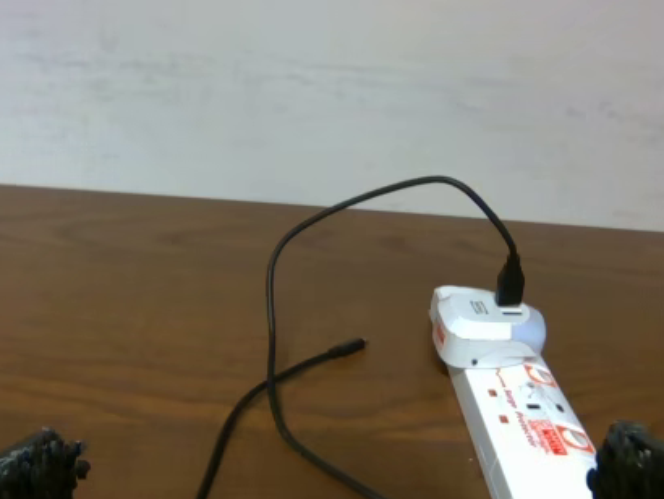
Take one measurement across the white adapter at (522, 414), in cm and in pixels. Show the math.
Physical size ≈ 6.1 cm
Edge pixels: (472, 434), (565, 399)
Size in pixels = √((565 - 472)² + (434 - 399)²) = 99 px
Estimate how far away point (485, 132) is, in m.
0.577
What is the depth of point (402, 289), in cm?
47.9
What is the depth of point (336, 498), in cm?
28.5
